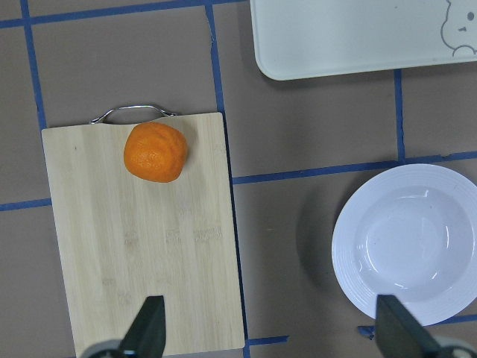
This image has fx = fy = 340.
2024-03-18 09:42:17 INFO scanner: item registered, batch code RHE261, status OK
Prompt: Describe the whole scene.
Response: A grey surface marked with a grid of blue lines is seen from above. A round orange object sits on a pale wooden board with a metal handle, with a round white dish to the right and part of a white tray at the top. Two dark gripper fingers show at the bottom edge.

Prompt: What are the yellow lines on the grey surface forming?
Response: The lines are blue, forming a grid.

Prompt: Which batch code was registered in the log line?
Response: The batch code registered was RHE261.

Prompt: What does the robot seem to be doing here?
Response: Probably picking up the orange object to move it.

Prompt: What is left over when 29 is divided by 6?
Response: 5

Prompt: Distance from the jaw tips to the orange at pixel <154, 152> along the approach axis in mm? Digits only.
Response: 240

